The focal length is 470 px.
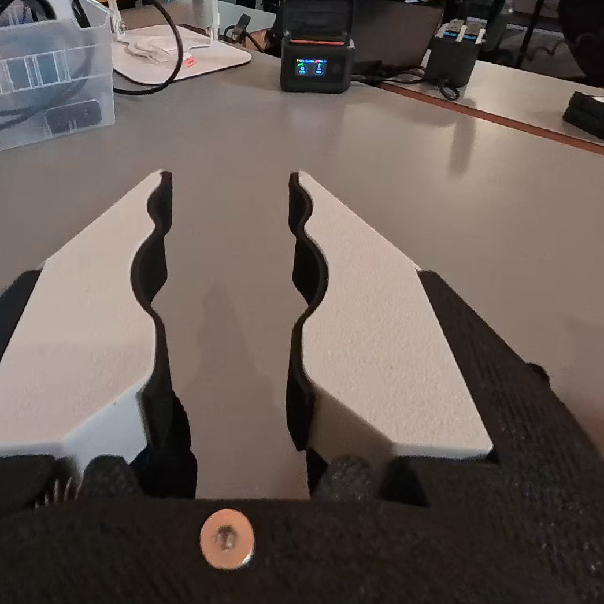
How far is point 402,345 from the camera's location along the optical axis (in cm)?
8.4

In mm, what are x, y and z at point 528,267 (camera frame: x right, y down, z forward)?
(132, -27, 307)

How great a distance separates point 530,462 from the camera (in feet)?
0.234

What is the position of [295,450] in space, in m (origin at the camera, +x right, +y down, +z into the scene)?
(-0.006, 0.057, 0.209)

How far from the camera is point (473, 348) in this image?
0.279ft

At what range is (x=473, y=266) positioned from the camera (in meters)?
0.302

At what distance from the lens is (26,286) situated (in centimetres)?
8.4

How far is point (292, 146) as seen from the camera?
39.5cm

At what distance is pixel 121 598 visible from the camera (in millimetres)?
50

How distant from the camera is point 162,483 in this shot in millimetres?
192

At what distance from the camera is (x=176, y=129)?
0.405 m
